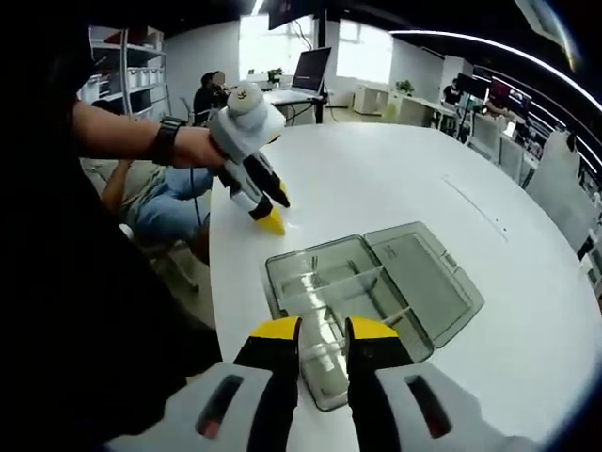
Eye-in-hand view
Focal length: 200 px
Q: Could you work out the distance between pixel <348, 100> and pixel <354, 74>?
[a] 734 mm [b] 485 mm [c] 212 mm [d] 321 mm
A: a
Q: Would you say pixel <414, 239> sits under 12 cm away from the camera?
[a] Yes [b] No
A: b
